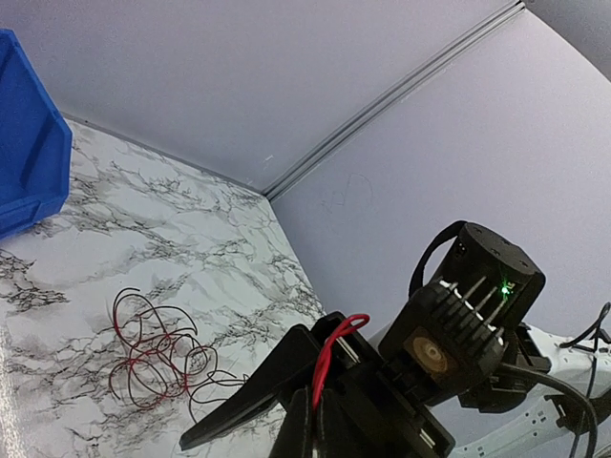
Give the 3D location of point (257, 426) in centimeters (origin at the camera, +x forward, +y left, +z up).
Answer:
(36.5, 7.1, -24.7)

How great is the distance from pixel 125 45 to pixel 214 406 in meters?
0.529

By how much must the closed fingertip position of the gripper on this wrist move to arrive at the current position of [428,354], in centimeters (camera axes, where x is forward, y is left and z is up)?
(1.2, -4.1, 1.1)

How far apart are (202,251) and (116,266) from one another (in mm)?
174

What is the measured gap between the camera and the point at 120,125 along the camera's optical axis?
1.634 feet

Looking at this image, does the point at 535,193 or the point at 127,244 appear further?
the point at 535,193

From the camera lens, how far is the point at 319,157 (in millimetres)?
854

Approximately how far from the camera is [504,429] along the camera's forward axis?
0.349 metres

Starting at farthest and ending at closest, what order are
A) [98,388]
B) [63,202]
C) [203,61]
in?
[203,61] > [63,202] > [98,388]

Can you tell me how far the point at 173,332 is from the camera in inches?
14.23

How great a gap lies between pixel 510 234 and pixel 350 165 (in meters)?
0.431

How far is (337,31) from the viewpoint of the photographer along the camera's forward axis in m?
0.546

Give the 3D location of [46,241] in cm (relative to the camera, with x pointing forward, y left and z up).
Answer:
(27.6, 29.6, -0.7)

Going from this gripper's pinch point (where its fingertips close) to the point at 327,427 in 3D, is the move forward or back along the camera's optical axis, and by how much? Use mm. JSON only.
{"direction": "back", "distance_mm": 24}

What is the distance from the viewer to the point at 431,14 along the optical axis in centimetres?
58.4

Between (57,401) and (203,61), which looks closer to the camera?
(57,401)

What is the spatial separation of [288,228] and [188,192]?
35.7 centimetres

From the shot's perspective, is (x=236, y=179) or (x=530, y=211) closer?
(x=530, y=211)

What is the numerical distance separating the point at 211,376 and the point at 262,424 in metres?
0.095

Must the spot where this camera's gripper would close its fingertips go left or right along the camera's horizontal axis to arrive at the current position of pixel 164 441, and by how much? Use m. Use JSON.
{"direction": "left", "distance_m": 0.150}

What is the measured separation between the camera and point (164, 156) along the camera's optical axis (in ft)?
1.896

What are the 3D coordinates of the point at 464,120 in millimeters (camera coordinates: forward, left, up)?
(691, -371, 279)

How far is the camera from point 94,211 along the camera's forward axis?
1.188ft

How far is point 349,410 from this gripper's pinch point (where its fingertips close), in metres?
0.058

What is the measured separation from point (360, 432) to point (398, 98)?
811mm

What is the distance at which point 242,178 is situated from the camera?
2.658ft

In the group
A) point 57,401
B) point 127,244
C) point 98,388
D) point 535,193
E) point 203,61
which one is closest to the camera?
point 57,401
